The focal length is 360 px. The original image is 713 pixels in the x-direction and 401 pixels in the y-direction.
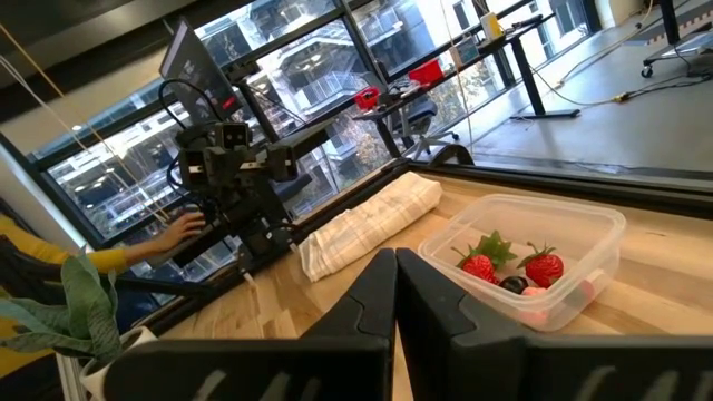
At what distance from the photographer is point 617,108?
2.74 metres

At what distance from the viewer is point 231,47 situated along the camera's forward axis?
3.45m

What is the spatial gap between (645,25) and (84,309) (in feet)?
17.16

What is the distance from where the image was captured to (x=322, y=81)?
3.70 m

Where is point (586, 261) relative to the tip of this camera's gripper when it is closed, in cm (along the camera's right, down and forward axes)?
(15.8, 2.6, 16.0)

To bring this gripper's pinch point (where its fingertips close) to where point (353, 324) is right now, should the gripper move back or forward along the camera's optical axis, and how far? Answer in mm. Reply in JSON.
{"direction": "back", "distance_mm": 47}

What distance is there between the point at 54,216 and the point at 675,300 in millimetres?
4041

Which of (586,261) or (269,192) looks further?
(269,192)

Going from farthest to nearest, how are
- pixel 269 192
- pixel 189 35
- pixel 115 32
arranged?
pixel 115 32
pixel 189 35
pixel 269 192

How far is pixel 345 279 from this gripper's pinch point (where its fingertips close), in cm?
44.6

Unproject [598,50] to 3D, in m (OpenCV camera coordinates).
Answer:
(2.639, -1.692, 3.991)

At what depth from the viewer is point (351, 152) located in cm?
372.0

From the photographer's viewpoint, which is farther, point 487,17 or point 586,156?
point 487,17

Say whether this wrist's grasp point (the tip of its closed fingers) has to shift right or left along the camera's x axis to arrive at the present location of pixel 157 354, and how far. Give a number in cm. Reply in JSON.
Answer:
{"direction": "left", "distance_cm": 3.0}

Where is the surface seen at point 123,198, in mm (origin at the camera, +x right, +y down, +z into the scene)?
(-2237, -32, 3353)

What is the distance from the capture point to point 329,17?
11.824ft

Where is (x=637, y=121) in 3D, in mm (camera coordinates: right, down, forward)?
(1866, -544, 2423)

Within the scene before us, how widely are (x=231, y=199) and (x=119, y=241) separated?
3446 mm

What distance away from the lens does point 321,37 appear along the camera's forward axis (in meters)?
3.63

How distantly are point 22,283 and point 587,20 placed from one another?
5515 mm

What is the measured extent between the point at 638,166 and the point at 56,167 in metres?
4.41

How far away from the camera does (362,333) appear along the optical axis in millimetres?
59

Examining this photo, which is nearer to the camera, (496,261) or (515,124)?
(496,261)

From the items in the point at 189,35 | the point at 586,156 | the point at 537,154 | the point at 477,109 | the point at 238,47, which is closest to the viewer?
the point at 189,35

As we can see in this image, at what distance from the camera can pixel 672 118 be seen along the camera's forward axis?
2237 mm

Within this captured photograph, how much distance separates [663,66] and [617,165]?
1548 mm

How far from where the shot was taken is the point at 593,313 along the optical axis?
0.28 meters
